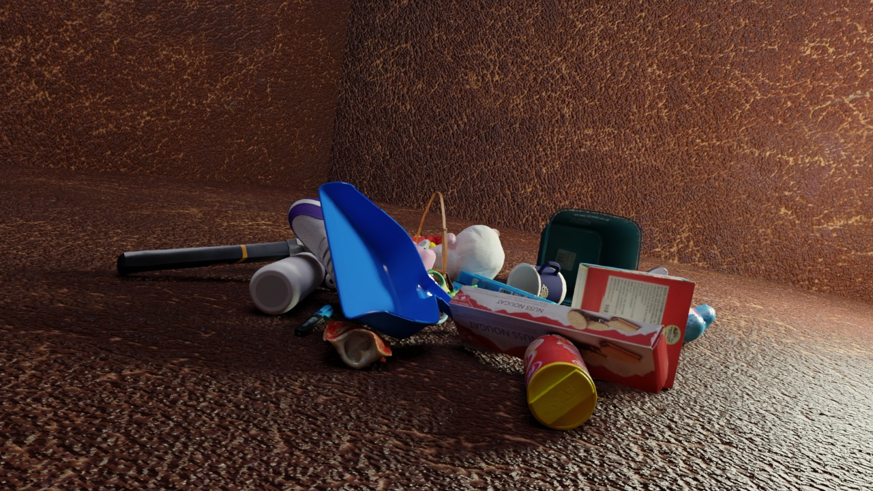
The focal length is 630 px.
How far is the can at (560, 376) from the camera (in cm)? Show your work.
Edge pixels: (558, 335), (558, 430)
Actual span ≈ 10.0 cm
Apparent span = 430 − 335 = 95 px
Distance = focal length × actual span / apparent span = 630 × 10.0 / 95 = 66.3 cm
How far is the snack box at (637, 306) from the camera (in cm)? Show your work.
Edge pixels: (571, 304), (685, 328)
Actual span ≈ 15.0 cm
Apparent span = √((685 − 571)² + (328 − 304)²) = 116 px
Distance = focal length × actual span / apparent span = 630 × 15.0 / 116 = 81.5 cm
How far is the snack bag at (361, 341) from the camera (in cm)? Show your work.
Edge pixels: (332, 319), (374, 362)
Actual span ≈ 7.2 cm
Apparent span = √((374 − 332)² + (362 − 319)²) = 60 px
Distance = focal length × actual span / apparent span = 630 × 7.2 / 60 = 75.6 cm
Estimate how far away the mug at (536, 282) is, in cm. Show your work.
Edge pixels: (509, 272), (566, 292)
Actual span ≈ 11.2 cm
Apparent span = √((566 − 509)² + (292 − 272)²) = 60 px
Distance = focal length × actual span / apparent span = 630 × 11.2 / 60 = 117.6 cm
